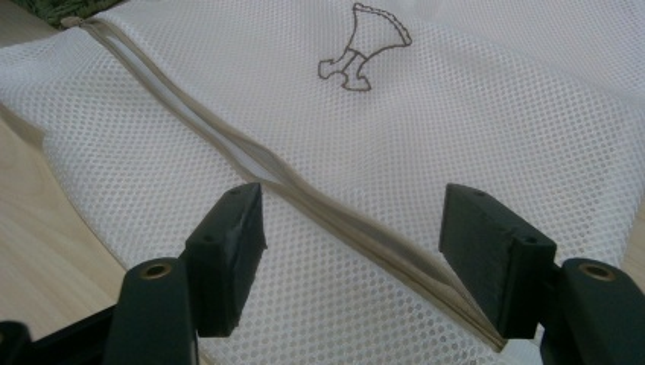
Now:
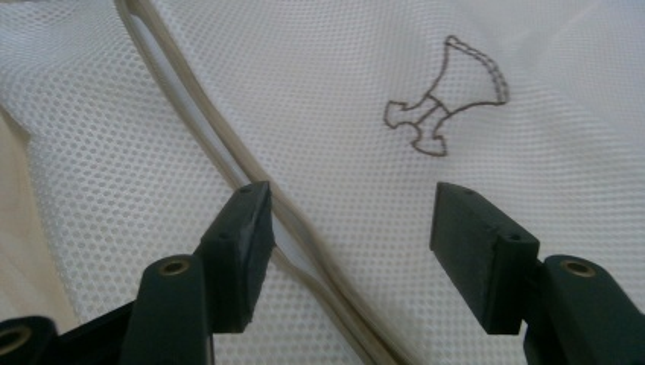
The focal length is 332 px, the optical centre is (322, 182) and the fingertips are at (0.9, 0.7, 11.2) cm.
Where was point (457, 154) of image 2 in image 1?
[379, 87]
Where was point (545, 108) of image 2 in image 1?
[440, 41]
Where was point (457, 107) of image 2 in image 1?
[371, 52]
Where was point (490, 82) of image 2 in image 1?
[393, 30]
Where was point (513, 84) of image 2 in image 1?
[412, 28]
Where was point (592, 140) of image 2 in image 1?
[485, 58]
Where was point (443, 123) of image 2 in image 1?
[363, 66]
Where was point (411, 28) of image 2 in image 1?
[325, 4]
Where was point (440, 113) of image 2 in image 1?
[359, 59]
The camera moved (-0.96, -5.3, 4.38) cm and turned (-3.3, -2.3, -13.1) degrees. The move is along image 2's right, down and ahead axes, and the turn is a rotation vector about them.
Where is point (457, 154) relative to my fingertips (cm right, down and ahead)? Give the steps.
Same point in image 1: (379, 87)
Lens distortion: small
With the camera's turn undone = (379, 87) rotated by (3.3, 2.3, 13.1) degrees = (417, 83)
Parallax in y = 83 - 154 = -71 px
Pixels from centre = 83 - 182 = -99 px
Depth = (focal length · move down - pixels from centre · move ahead) / parallax = (332 · (-5.3) - (-99) · 4.38) / (-71) = (-1759.6 - (-433.62)) / (-71) = -1325.98 / (-71) = 18.7 cm
Right of the camera = (x - centre x) · depth / focal length = (457 - 322) · 18.7 / 332 = 7.6 cm
Down from the camera = (y - centre y) · depth / focal length = (154 - 182) · 18.7 / 332 = -1.6 cm
From the fingertips = (right, down, depth) - fingertips = (7.6, -1.6, 18.7) - (0.9, 0.7, 11.2) = (6.7, -2.3, 7.5) cm
Between the fingers? no
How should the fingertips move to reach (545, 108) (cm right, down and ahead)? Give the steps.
Same point in image 1: (440, 41)
Lens distortion: small
With the camera's turn undone = (440, 41) rotated by (3.3, 2.3, 13.1) degrees = (491, 49)
Parallax in y = 49 - 108 = -59 px
Pixels from centre = 49 - 182 = -133 px
Depth = (focal length · move down - pixels from centre · move ahead) / parallax = (332 · (-5.3) - (-133) · 4.38) / (-59) = (-1759.6 - (-582.54)) / (-59) = -1177.06 / (-59) = 20.0 cm
Right of the camera ≈ 13.6 cm
Down from the camera ≈ -4.5 cm
From the fingertips = (right, down, depth) - fingertips = (13.6, -4.5, 20.0) - (0.9, 0.7, 11.2) = (12.7, -5.2, 8.8) cm
Between the fingers? no
